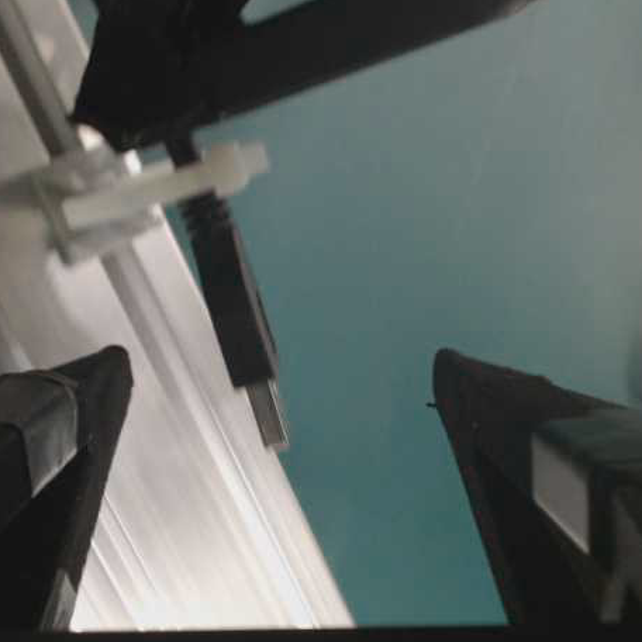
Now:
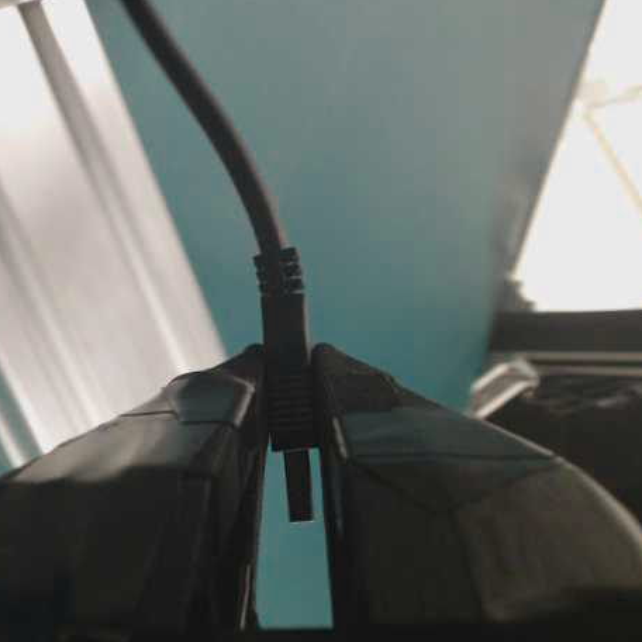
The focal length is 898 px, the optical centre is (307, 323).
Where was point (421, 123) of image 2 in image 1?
[549, 274]
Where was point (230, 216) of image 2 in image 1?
[344, 416]
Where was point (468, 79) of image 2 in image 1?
[597, 216]
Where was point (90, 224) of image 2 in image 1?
[193, 484]
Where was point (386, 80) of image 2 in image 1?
[509, 234]
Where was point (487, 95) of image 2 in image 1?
[619, 230]
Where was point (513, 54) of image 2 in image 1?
out of view
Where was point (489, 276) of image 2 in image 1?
hidden
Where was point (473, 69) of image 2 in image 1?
[603, 205]
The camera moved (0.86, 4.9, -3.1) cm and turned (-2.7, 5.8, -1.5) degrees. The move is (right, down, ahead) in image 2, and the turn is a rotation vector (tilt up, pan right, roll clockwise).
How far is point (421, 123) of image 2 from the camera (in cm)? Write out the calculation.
Same point in image 1: (549, 274)
Lens distortion: small
Without the rotation = (549, 274) rotated by (2.7, -5.8, 1.5) degrees = (456, 238)
Disparity in y = 238 − 123 = 115 px
Pixels from centre = 238 − 323 = -85 px
Depth = (focal length × move down − pixels from centre × move ahead) ÷ disparity = (898 × 4.9 − (-85) × (-3.1)) ÷ 115 = (4400.2 − 263.5) ÷ 115 = 4136.7 ÷ 115 = 36.0 cm
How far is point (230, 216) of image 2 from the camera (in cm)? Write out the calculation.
Same point in image 1: (344, 416)
Lens distortion: small
Without the rotation = (344, 416) rotated by (2.7, -5.8, 1.5) degrees = (251, 373)
Disparity in y = 373 − 216 = 157 px
Pixels from centre = 373 − 323 = 50 px
Depth = (focal length × move down − pixels from centre × move ahead) ÷ disparity = (898 × 4.9 − 50 × (-3.1)) ÷ 157 = (4400.2 − (-155)) ÷ 157 = 4555.2 ÷ 157 = 29.0 cm
